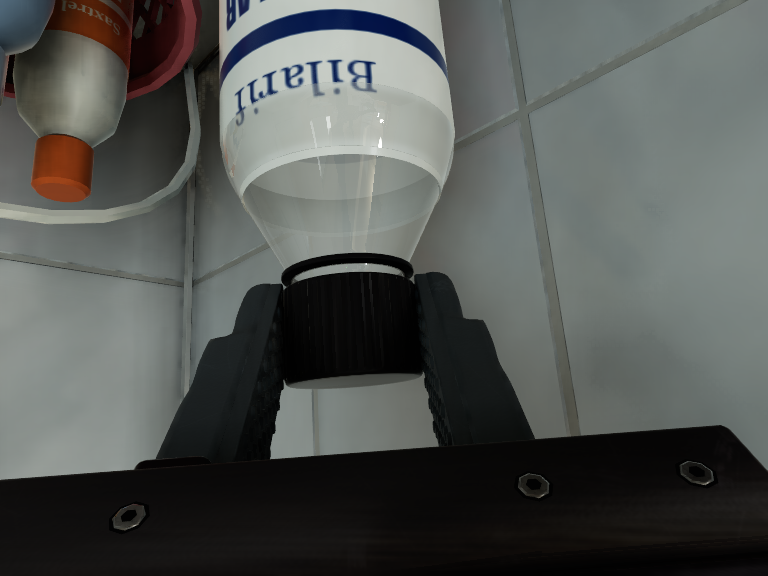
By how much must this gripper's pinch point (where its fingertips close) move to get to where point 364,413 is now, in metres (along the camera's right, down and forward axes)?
(0.000, 0.058, 0.118)

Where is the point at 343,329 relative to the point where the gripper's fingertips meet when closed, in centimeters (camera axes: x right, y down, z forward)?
(0.0, 0.4, -2.7)

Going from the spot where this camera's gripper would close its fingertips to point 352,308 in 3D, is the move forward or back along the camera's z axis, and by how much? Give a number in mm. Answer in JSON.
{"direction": "back", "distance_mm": 26}

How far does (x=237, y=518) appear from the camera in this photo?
67 millimetres

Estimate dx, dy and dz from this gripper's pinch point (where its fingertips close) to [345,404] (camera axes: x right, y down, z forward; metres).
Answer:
(-0.011, 0.056, 0.129)

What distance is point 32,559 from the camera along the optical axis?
0.06 meters

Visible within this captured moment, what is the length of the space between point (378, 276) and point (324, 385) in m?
0.04

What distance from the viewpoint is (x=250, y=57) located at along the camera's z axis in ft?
0.47

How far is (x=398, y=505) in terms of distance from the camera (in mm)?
67

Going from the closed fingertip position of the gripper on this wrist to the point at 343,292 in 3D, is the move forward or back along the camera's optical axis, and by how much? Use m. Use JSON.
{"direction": "back", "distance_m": 0.026}

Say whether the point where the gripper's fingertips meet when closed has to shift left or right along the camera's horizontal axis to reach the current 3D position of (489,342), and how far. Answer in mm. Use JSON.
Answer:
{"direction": "right", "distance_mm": 33}

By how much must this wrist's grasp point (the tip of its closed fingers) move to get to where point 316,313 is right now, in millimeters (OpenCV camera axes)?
(-7, 1, -25)

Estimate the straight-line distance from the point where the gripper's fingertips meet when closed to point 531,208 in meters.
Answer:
0.10

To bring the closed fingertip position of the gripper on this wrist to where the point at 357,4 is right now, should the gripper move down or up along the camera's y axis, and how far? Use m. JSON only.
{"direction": "up", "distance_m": 0.079}

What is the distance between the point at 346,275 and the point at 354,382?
0.105 feet

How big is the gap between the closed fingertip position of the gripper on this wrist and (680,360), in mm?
110

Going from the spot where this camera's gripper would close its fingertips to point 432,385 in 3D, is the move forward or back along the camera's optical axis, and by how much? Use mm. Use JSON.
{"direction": "back", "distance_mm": 43}

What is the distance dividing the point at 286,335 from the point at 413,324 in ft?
0.11

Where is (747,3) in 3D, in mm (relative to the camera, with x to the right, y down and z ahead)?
(121, -95, 183)

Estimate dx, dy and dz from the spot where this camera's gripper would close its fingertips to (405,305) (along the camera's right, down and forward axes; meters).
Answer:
(0.015, -0.001, -0.019)
